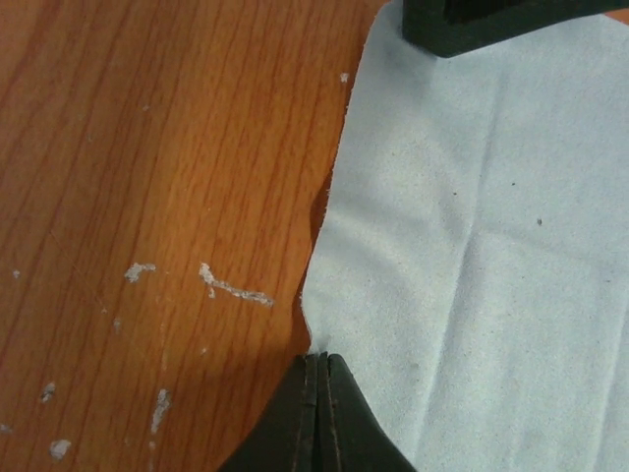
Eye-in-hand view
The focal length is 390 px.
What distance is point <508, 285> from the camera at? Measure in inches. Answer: Roughly 4.2 inches.
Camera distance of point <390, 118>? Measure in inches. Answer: About 4.1 inches from the camera.
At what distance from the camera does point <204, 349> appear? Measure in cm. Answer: Depth: 9.6 centimetres.
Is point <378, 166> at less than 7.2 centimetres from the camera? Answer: No.
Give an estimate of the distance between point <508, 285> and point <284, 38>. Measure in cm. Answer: That's roughly 9.2 centimetres.
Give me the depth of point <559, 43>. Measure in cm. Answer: The depth is 11.1 centimetres.
